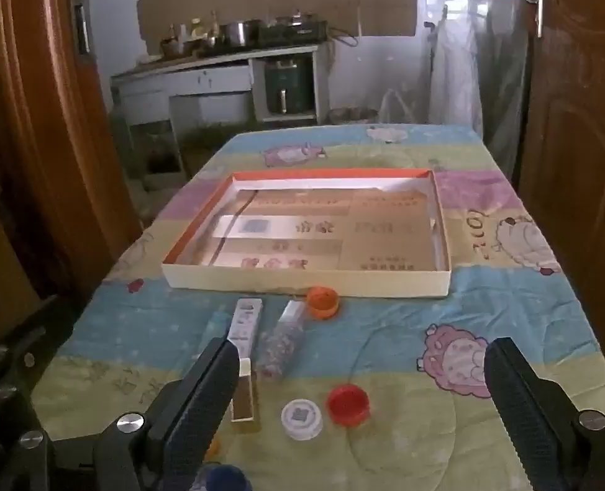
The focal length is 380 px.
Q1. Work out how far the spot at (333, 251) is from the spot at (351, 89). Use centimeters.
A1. The distance is about 200.6 centimeters.

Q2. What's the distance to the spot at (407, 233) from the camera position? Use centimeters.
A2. Around 43.7 centimeters.

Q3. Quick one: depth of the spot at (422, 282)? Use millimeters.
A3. It's roughly 340 millimeters from the lens.

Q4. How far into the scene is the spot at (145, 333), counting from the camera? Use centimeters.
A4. Roughly 36.0 centimeters.

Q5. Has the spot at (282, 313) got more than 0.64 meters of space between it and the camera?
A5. No

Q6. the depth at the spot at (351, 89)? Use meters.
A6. Somewhere near 2.175 meters.

